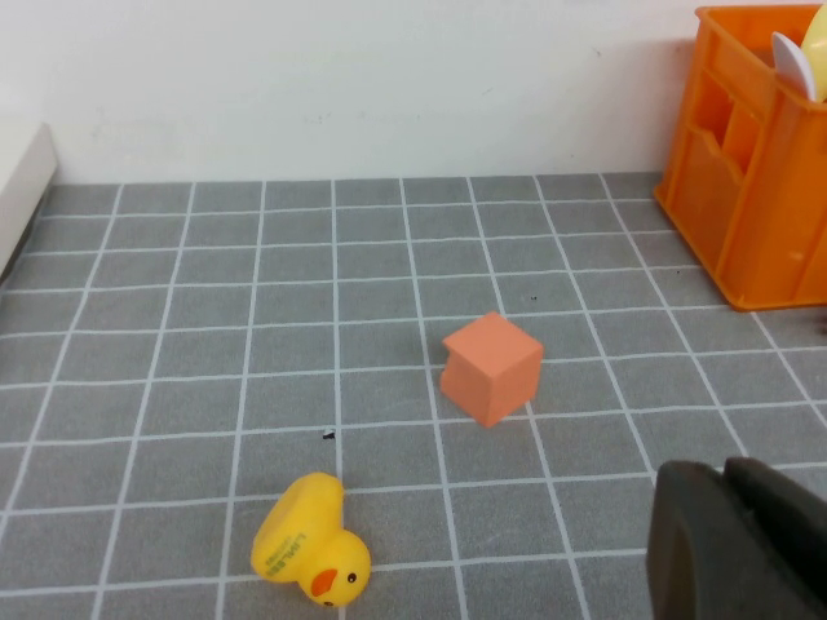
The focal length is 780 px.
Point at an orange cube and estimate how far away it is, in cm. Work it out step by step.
Pixel: (492, 371)
Edge pixels: (459, 405), (519, 329)
Apparent size = sqrt((519 - 459)^2 + (405 - 329)^2) = 97 px
Physical size: about 5.1 cm
Depth = focal length * physical size / apparent size = 780 * 5.1 / 97 = 41.0 cm
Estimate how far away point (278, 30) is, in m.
0.519
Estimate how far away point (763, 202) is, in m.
0.436
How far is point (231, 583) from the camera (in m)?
0.336
